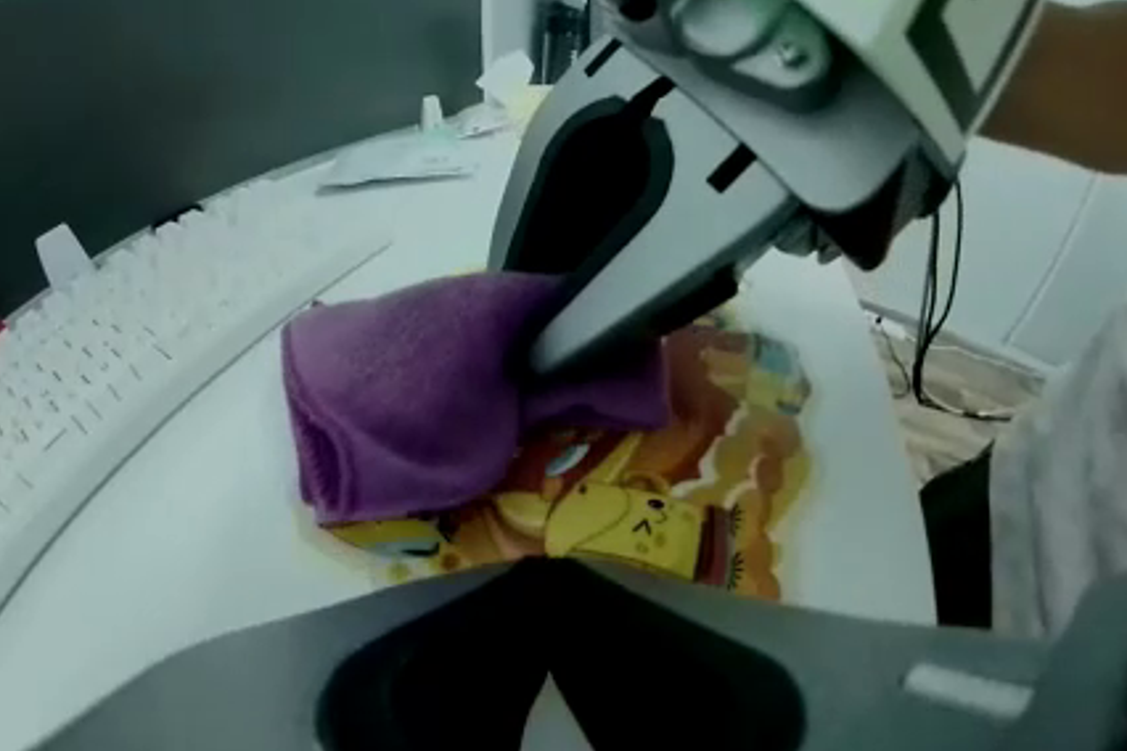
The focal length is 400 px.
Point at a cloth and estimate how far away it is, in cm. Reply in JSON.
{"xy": [406, 403], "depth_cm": 12.3}
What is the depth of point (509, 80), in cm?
58.9
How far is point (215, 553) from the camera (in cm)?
10.7
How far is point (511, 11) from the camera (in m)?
0.69
